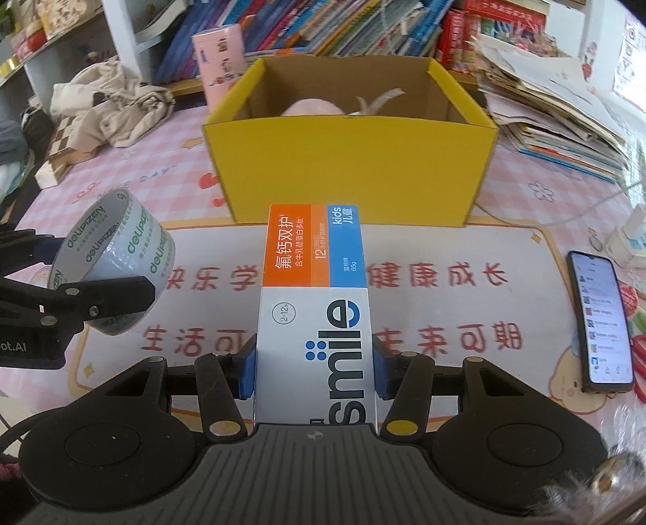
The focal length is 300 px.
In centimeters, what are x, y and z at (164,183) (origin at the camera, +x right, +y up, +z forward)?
(-20.3, 11.8, 36.9)

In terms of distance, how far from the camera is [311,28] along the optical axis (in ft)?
1.502

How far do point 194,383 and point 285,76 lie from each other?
40.6 cm

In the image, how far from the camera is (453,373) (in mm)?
80

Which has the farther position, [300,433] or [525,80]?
[525,80]

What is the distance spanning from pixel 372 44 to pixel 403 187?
44.2 cm

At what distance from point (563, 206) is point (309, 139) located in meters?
0.356

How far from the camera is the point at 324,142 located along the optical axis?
22.1 cm

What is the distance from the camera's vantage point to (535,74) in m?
0.311

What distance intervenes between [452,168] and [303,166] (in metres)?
0.128

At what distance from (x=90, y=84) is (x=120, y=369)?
0.564 m

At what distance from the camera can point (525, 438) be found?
0.045m

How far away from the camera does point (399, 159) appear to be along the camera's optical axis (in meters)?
0.228

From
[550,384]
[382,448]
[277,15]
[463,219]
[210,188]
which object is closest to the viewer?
[382,448]

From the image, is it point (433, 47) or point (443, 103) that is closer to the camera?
point (443, 103)

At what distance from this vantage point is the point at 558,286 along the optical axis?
0.771ft

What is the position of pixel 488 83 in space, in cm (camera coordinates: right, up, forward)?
(30.1, 31.6, 37.7)

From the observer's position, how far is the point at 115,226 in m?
0.177

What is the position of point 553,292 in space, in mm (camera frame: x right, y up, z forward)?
(244, -24, 232)

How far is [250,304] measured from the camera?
252 millimetres

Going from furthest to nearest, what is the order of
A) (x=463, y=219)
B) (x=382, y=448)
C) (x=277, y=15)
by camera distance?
(x=277, y=15) > (x=463, y=219) > (x=382, y=448)

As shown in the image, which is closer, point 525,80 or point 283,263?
point 283,263

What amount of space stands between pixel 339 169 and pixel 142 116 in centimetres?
48.0
